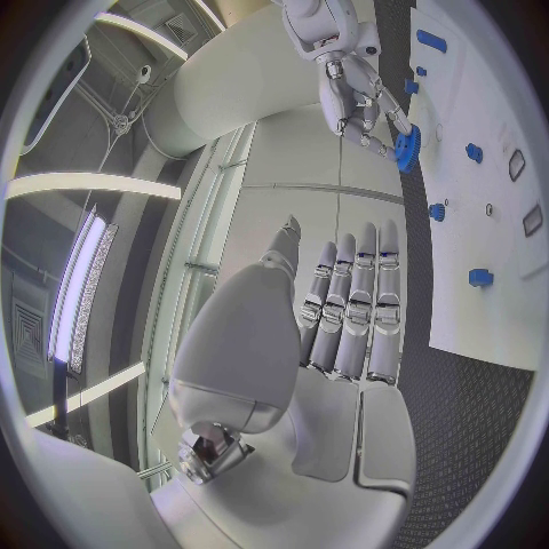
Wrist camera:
what's the real distance the surface at x=212, y=233 to the surface at x=196, y=283
About 0.54 m

Let me know whether the surface at x=344, y=205 is farther from the camera than 2.2 m.
No

Which one is closer to the lens, the surface at x=157, y=280 or the surface at x=272, y=193, in this image?
The surface at x=272, y=193

